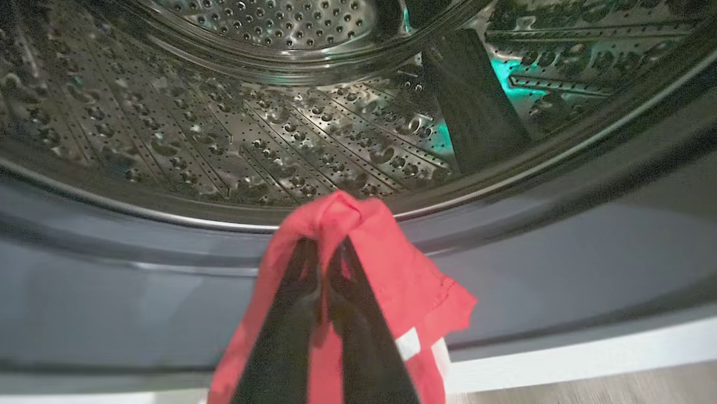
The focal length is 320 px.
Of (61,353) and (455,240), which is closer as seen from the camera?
(61,353)

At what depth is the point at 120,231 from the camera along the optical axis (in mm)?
167

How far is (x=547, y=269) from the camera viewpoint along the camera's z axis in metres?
0.163

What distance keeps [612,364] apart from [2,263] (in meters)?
0.313

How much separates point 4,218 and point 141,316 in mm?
74

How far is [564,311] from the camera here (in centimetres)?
15.2

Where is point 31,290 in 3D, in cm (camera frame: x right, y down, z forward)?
(-13.9, 3.8, 12.3)

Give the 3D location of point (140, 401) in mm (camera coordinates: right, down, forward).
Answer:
(-148, 136, 205)

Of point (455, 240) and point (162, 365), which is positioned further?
point (455, 240)

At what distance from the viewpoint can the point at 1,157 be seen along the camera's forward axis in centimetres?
12.8

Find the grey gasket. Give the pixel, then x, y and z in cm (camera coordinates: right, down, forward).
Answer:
[47,286], at (-13.7, 3.8, 12.8)

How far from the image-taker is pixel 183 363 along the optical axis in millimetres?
156

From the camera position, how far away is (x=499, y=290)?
17.1 centimetres

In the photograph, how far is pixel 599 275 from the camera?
0.485ft

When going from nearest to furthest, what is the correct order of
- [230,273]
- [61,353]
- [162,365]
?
[61,353] → [162,365] → [230,273]

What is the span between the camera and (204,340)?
0.166 metres

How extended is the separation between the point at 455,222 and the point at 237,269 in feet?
0.450

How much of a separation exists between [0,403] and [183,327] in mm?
119
